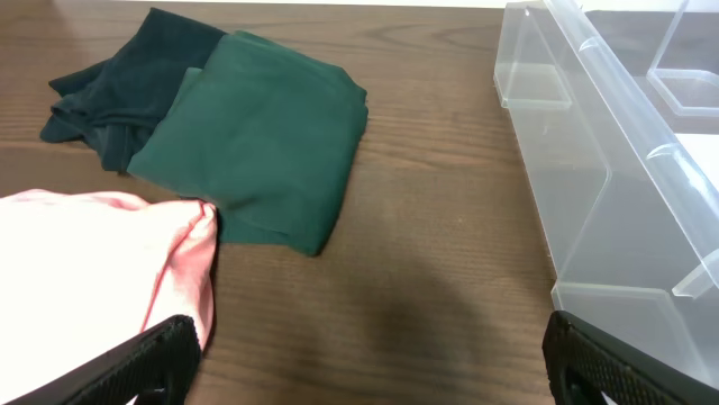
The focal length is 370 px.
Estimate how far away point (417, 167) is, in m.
0.312
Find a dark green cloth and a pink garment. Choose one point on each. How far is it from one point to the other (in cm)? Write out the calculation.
Dark green cloth: at (251, 147), depth: about 23.8 cm
Pink garment: at (106, 254), depth: about 20.0 cm
Difference in the image plane: about 9.5 cm
Depth difference = 23.8 - 20.0 = 3.8 cm
Total distance = sqrt(difference in the image plane^2 + depth difference^2) = sqrt(9.5^2 + 3.8^2) = 10.2 cm
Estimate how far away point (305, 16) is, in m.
0.519
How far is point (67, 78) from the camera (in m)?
0.356
